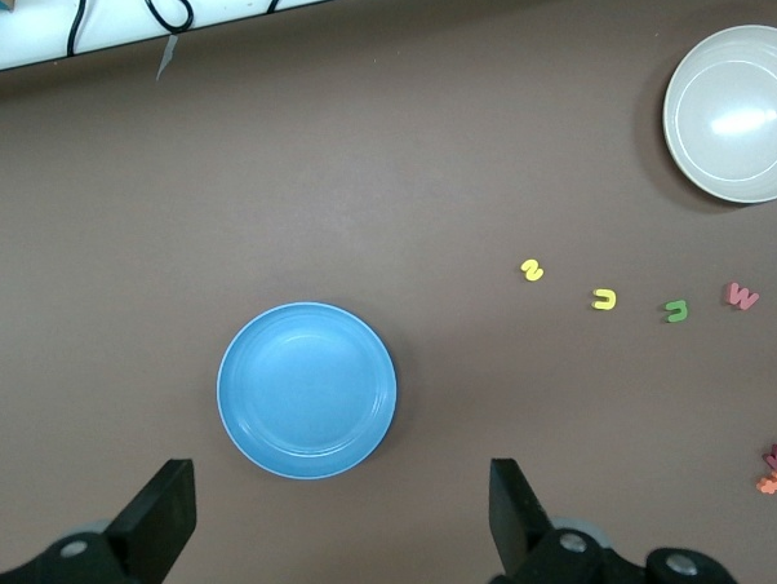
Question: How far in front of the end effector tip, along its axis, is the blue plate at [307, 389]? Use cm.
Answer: 40 cm.

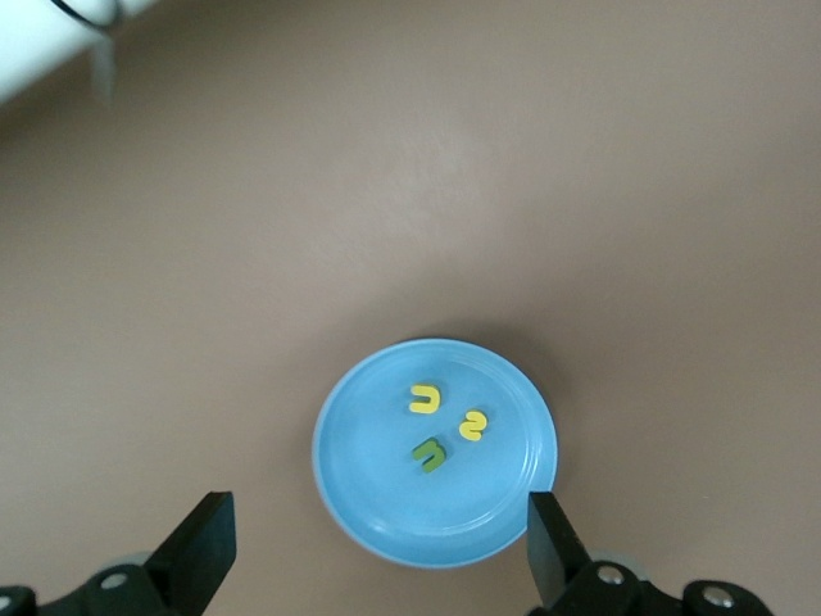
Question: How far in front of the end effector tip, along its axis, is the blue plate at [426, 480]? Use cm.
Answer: 25 cm.

